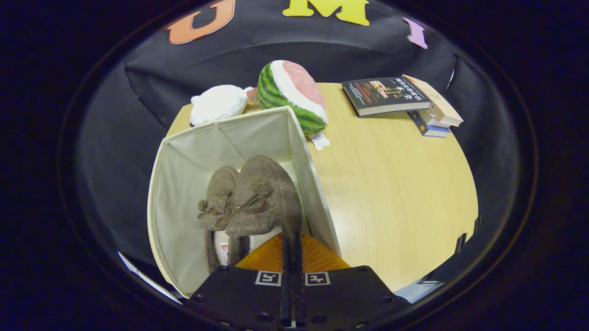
Distance (the surface at (364, 97), the cream fabric storage box at (193, 175)) = 49.6 centimetres
camera depth of the cream fabric storage box at (193, 175) = 23.0 centimetres
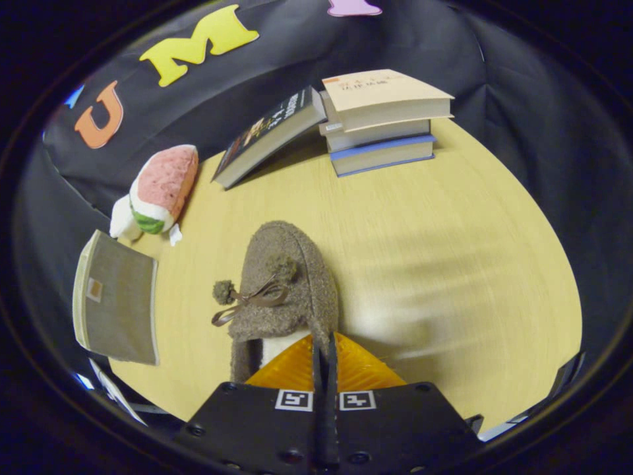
Distance (the surface at (362, 186), the surface at (213, 326)) = 31.1 centimetres
camera depth of the surface at (460, 196) = 23.1 centimetres
